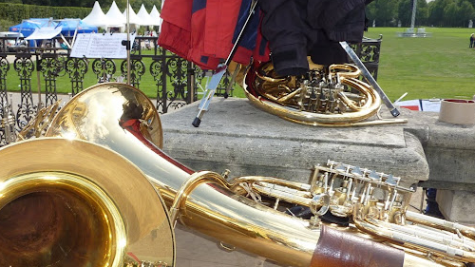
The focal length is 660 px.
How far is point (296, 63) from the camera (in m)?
1.693
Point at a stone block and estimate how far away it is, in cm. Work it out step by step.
Pixel: (285, 143)
Endpoints: (165, 132), (426, 159)
Size in the image = sqrt((426 - 165)**2 + (159 - 132)**2) = 262 px
Real size ~ 70.4 cm
Depth = focal length * real size / size in the image = 660 * 70.4 / 262 = 177.3 cm
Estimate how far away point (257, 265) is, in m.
1.444
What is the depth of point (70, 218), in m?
1.286
